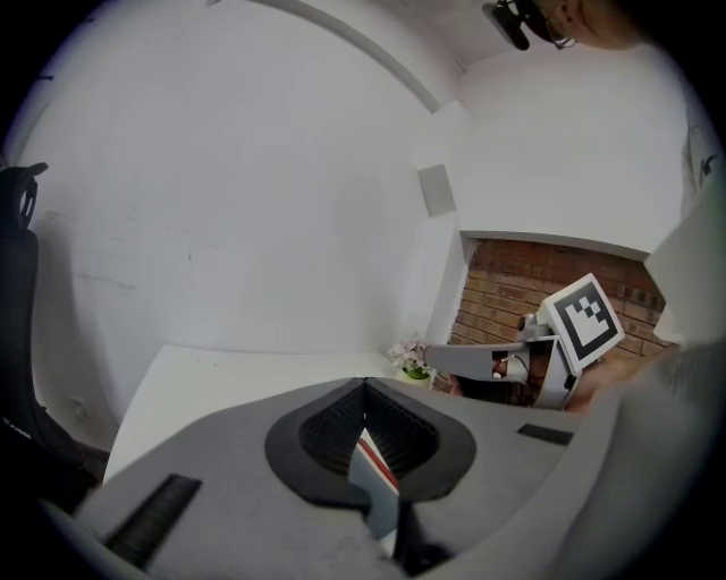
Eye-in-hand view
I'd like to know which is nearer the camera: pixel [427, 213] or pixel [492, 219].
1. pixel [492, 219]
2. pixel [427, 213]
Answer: 1
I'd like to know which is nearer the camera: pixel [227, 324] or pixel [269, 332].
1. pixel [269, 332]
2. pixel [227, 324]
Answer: 2
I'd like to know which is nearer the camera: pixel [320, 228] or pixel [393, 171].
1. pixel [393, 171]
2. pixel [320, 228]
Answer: 2
